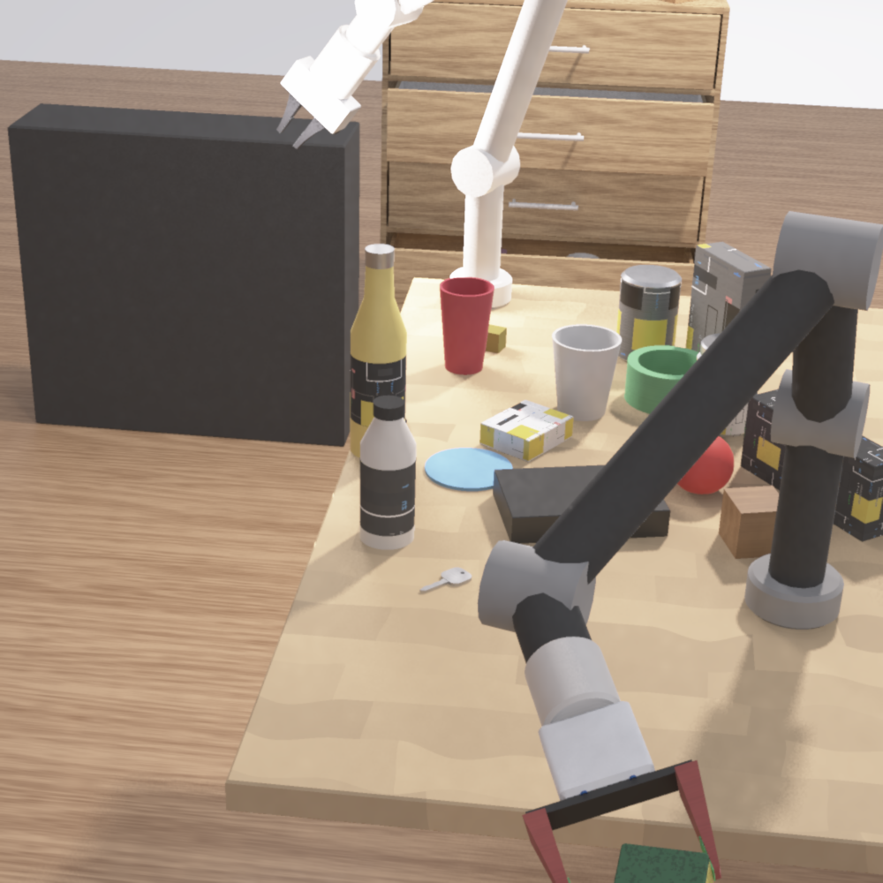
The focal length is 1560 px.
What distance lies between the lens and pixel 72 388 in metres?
3.243

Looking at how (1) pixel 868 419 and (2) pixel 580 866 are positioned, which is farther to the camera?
(2) pixel 580 866

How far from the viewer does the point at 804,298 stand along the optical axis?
3.846 feet

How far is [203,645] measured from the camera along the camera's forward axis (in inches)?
101.10

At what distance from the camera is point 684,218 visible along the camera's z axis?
3367mm

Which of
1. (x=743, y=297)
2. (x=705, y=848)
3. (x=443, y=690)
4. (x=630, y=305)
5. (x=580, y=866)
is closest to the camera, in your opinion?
(x=705, y=848)

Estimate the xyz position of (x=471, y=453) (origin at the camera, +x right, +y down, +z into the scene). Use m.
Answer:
(0.032, 0.013, 1.698)

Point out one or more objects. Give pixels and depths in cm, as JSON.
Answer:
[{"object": "cup", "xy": [465, 322], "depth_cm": 185.9}]

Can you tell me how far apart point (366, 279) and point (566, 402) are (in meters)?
0.304

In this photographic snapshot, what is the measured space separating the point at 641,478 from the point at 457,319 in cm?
73.1

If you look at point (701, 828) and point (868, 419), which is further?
point (868, 419)

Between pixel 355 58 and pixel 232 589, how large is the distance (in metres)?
1.030

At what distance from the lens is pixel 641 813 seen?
3.852 feet

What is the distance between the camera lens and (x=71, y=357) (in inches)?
126.42

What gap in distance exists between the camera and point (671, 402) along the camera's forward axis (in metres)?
1.174

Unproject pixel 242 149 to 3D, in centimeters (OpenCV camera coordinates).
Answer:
(-38.0, -55.8, 297.5)

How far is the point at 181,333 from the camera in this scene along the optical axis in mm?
3159

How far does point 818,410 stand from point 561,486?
340 mm
